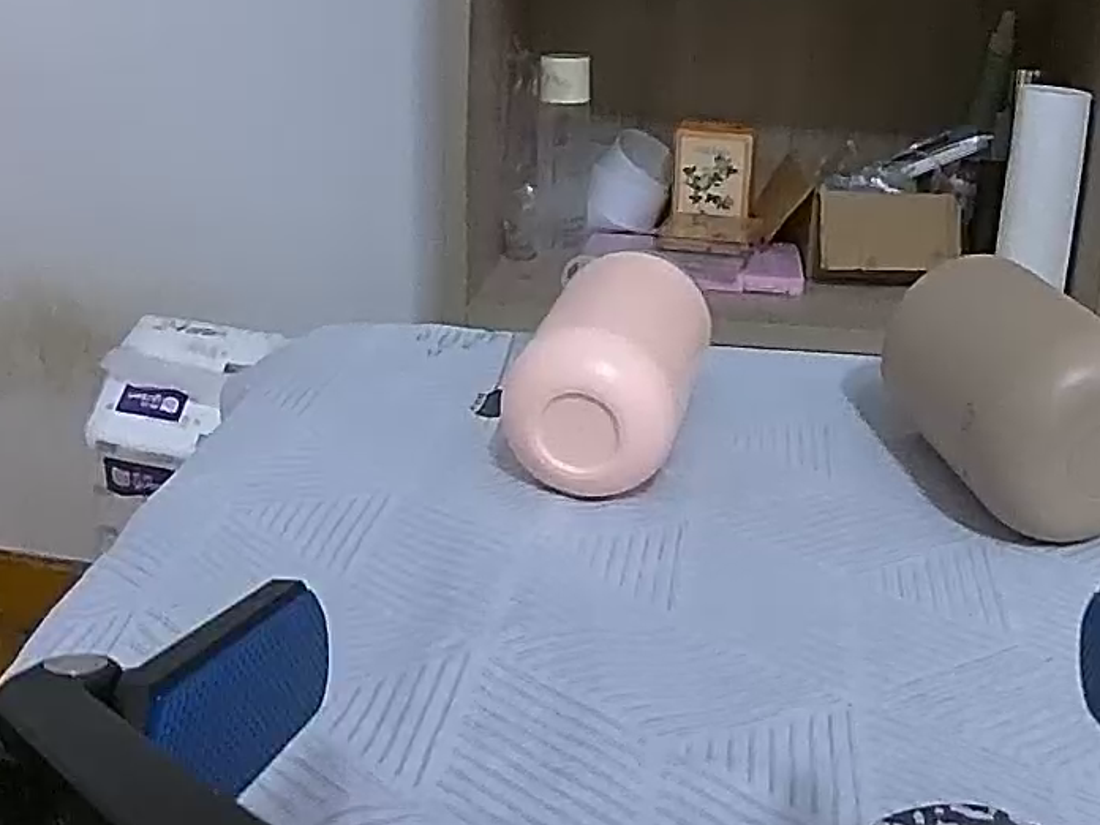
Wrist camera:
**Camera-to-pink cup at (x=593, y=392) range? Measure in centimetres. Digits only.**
37.2

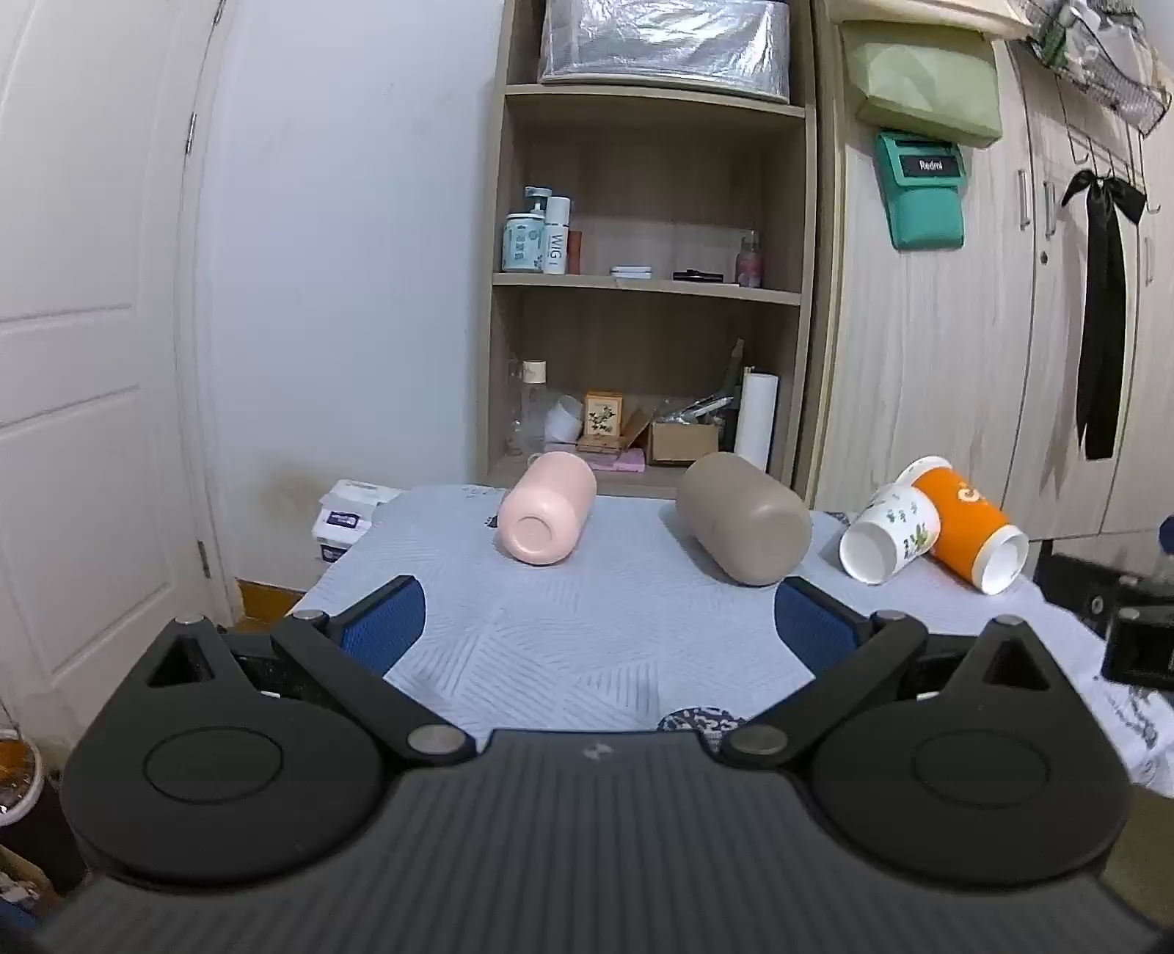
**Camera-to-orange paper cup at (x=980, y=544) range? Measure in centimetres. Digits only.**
35.4

